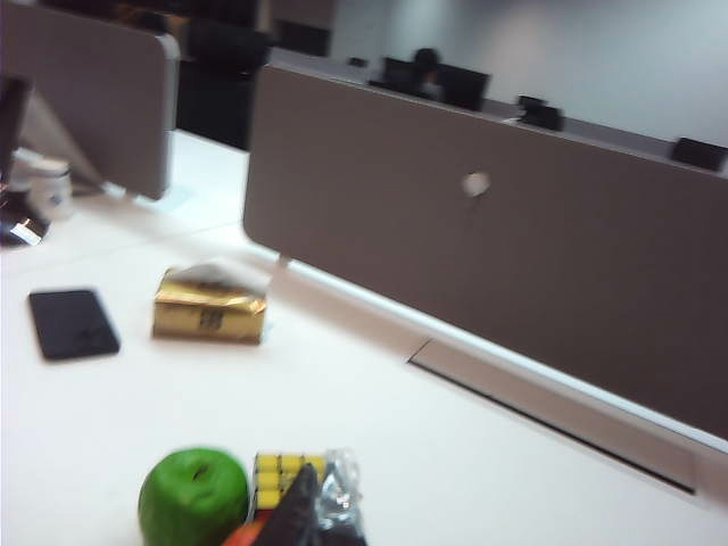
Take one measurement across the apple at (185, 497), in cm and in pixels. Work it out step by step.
Real size ≈ 7.5 cm
Edges: (140, 497), (247, 497)
Size in pixels = 247 − 140 = 107 px
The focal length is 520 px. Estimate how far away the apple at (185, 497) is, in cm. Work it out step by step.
Distance = focal length × real size ÷ size in pixels = 520 × 7.5 ÷ 107 = 36.4 cm
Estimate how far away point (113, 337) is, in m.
0.61
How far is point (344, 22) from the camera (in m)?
4.91
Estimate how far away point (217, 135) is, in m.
2.00
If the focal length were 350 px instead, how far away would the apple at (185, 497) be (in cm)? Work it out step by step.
Distance = focal length × real size ÷ size in pixels = 350 × 7.5 ÷ 107 = 24.5 cm
